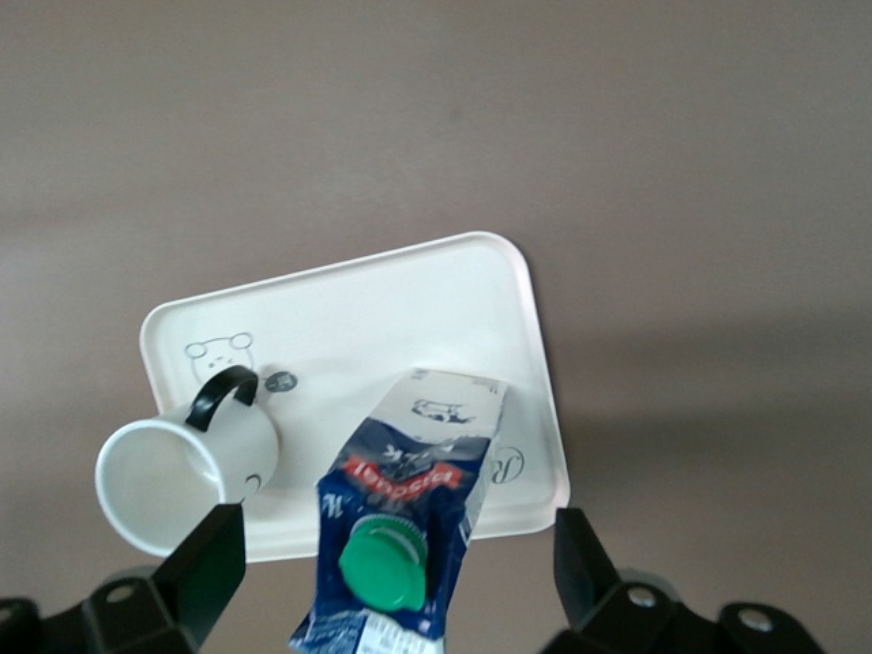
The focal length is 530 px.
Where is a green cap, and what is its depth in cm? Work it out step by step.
Position in the image: (383, 562)
Edge pixels: (382, 515), (382, 611)
Apparent size = 611 − 515 = 96 px
True size ≈ 3.4 cm
Depth = focal length × true size ÷ apparent size = 530 × 3.4 ÷ 96 = 18.8 cm
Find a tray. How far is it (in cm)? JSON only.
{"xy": [329, 334], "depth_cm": 39.6}
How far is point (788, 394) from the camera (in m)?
0.345
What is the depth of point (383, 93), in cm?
36.3
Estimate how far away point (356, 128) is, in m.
0.370
